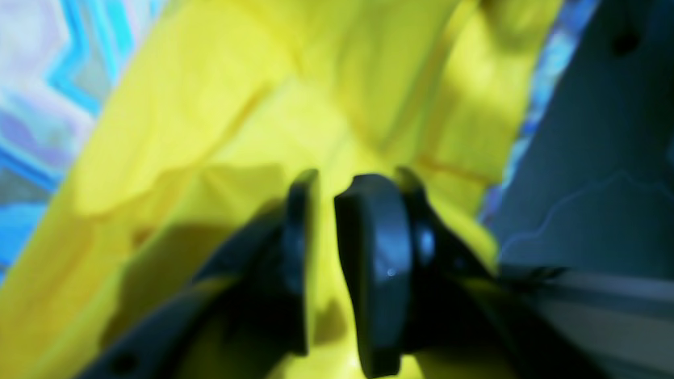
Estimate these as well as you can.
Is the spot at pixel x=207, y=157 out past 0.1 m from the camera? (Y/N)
Y
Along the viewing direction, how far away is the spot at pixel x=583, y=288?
0.201 m
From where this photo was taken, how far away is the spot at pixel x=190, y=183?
0.157 m
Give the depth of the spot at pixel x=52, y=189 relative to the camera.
0.156 m
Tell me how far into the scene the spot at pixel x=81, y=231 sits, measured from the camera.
0.151 m
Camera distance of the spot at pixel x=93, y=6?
0.161 m
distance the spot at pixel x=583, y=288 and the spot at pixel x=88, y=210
0.212 m
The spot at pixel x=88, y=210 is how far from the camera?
0.154 m
